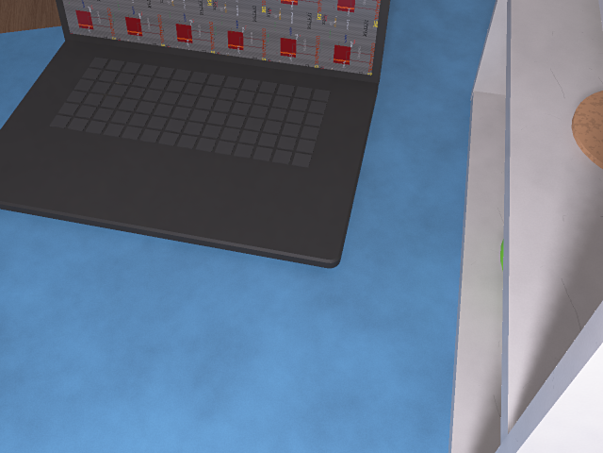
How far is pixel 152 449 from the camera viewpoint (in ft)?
1.481

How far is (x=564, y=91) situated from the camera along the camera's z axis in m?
0.436

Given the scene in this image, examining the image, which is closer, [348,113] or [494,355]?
[494,355]

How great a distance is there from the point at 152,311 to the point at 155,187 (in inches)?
4.93

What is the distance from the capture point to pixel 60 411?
46.9 centimetres

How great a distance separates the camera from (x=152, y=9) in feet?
2.215

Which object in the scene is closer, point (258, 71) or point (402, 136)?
point (402, 136)

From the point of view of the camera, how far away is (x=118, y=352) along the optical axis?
19.59 inches

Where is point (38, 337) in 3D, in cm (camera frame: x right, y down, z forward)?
(-20.8, 8.8, 50.6)

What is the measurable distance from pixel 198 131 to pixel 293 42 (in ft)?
0.458

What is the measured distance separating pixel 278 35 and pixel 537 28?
27.7 centimetres

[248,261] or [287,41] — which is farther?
[287,41]

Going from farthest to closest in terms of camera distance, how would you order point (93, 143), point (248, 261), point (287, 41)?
point (287, 41)
point (93, 143)
point (248, 261)

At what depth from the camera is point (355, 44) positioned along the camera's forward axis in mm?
653

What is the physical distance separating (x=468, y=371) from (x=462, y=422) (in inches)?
1.58

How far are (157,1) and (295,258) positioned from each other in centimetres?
32.4

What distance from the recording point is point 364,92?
2.193 ft

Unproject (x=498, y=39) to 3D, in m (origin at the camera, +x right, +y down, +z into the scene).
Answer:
(0.190, -0.180, 0.615)

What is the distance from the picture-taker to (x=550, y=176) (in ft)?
1.270

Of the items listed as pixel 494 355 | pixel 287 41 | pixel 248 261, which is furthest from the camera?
pixel 287 41

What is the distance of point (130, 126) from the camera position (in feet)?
2.081

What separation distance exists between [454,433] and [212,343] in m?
0.193

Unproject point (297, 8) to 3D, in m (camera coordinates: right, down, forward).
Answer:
(-0.004, -0.218, 0.639)
